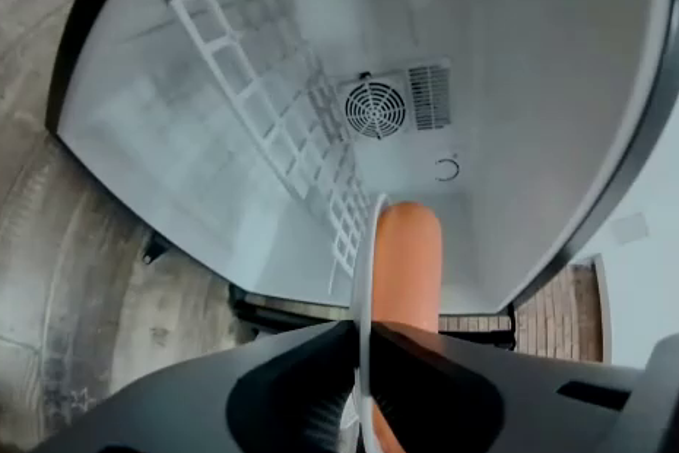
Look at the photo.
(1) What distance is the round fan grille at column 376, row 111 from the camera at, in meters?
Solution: 0.278 meters
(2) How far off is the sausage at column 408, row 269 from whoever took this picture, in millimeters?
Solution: 119 millimeters
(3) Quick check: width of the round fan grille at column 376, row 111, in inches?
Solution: 3.1 inches
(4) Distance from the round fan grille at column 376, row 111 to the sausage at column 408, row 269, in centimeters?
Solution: 23.3 centimeters
